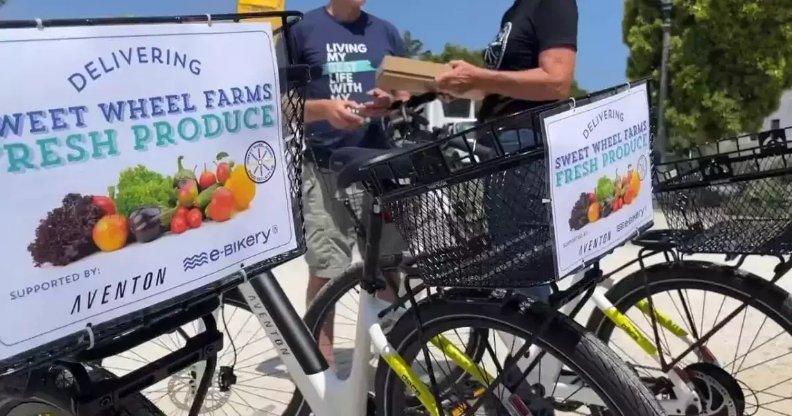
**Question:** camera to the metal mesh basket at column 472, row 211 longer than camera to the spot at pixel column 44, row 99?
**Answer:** yep

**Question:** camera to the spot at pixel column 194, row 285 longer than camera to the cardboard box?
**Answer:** nope

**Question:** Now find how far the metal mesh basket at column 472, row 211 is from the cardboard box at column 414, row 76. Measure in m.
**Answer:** I get 0.42m.

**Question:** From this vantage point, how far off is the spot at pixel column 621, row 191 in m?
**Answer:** 2.53m or so.

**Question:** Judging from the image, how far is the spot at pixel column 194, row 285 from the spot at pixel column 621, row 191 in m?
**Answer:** approx 1.00m

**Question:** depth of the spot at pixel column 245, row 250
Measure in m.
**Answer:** The spot at pixel column 245, row 250 sits about 2.40m away.

